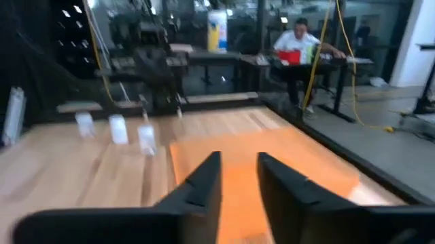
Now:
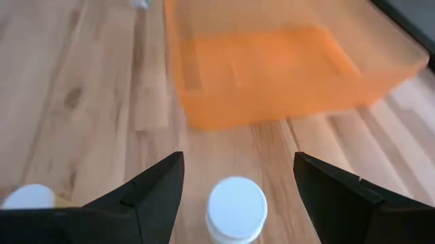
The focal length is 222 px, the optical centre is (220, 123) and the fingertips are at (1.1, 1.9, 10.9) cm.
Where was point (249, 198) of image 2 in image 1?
out of view
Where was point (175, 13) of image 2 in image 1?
[177, 158]
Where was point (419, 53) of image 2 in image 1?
[351, 169]
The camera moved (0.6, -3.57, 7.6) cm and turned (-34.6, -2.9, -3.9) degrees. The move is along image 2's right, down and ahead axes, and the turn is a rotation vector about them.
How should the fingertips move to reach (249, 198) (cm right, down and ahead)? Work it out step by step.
Same point in image 1: out of view, so can't triangulate
Depth by eye ~ 13.6 cm
Right of the camera = (x - centre x) * depth / focal length = (249 - 220) * 13.6 / 222 = 1.8 cm
Down from the camera = (y - centre y) * depth / focal length = (198 - 123) * 13.6 / 222 = 4.6 cm
Offset = (right, down, depth) - fingertips = (1.8, 4.6, 13.6) - (1.1, 1.9, 10.9) = (0.7, 2.7, 2.7) cm
Would closing now pinch that exact spot? no
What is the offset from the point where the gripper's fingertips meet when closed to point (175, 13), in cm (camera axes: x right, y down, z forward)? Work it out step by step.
Same point in image 1: (177, 158)
Lens distortion: small
With the camera's turn undone = (177, 158) rotated by (34.6, 2.9, 3.9) degrees = (188, 14)
Parallax in x = 188 - 175 = 13 px
Pixels from centre = 188 - 220 = -32 px
Depth = (focal length * move right - pixels from centre * move ahead) / parallax = (222 * 0.6 - (-32) * 7.6) / 13 = (133.2 - (-243.2)) / 13 = 376.4 / 13 = 29.0 cm
Right of the camera ~ -6.0 cm
Down from the camera ~ -14.6 cm
Offset = (right, down, depth) - fingertips = (-6.0, -14.6, 29.0) - (1.1, 1.9, 10.9) = (-7.1, -16.5, 18.1) cm
Would closing now pinch that exact spot? no
